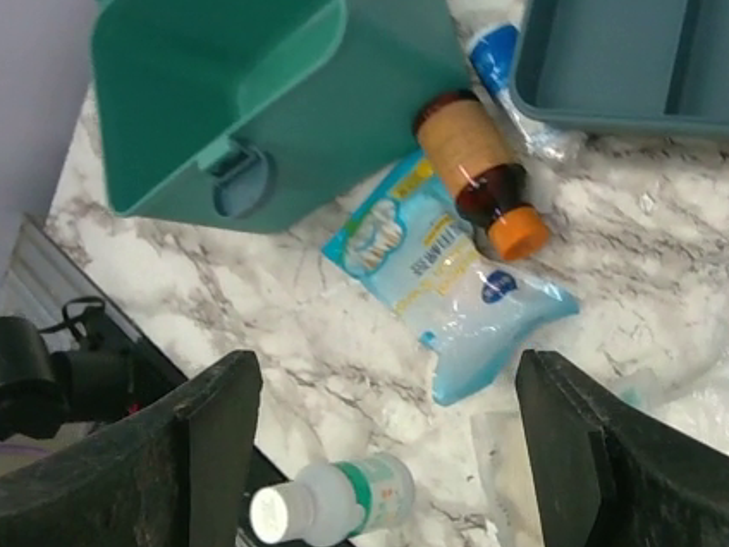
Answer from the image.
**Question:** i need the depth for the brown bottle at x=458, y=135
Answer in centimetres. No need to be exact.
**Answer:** It's about 37 centimetres away.

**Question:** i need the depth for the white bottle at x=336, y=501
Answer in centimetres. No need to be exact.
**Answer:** It's about 37 centimetres away.

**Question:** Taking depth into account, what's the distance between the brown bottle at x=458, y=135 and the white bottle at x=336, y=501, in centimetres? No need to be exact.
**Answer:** 21 centimetres

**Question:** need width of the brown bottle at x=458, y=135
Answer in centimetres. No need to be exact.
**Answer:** About 4 centimetres.

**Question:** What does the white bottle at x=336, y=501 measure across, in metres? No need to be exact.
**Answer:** Around 0.04 metres, I'd say.

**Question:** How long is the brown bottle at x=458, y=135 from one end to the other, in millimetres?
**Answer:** Best guess, 104 millimetres.

